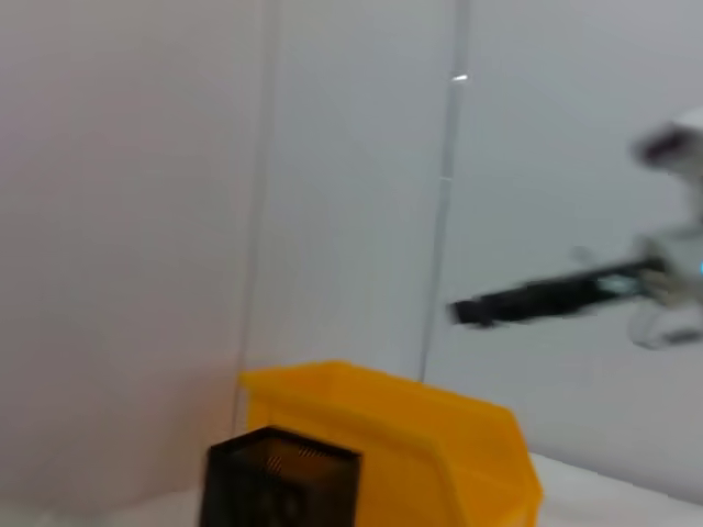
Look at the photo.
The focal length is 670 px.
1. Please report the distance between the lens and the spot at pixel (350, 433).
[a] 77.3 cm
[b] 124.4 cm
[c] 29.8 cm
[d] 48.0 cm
[d] 48.0 cm
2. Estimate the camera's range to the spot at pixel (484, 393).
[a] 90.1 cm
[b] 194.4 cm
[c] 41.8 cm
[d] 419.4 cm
[a] 90.1 cm
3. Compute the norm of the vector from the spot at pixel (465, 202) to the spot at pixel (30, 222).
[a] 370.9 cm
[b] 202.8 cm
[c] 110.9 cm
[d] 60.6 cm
[d] 60.6 cm
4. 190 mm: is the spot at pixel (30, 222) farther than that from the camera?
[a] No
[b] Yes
[b] Yes
